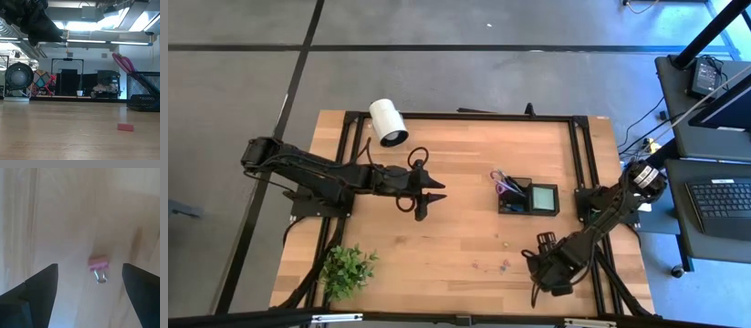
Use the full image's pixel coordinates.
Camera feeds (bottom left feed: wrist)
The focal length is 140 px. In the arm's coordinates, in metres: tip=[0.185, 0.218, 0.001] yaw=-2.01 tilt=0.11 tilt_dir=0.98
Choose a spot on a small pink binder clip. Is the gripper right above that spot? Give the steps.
Small pink binder clip: at (97, 264)
Going straight down, the gripper lands at: (92, 268)
Error right in the image ~ 0.003 m
Error up in the image ~ 0.004 m
Image right, in the arm's axes = (cos(yaw), sin(yaw)) = (cos(-2.01), sin(-2.01)) = (-0.425, -0.905)
Image up, in the arm's axes = (-sin(yaw), cos(yaw)) = (0.905, -0.425)
Move = error right * image right + error up * image up = 0.003 * (-0.425, -0.905) + 0.004 * (0.905, -0.425) = (0.002, -0.004) m
Target = tip + move = (0.185, 0.218) + (0.002, -0.004) = (0.187, 0.214) m
Distance to move = sqrt(0.002**2 + (-0.004)**2) = 0.004 m
Lined up (within 0.02 m)? 0.004 < 0.02, so yes
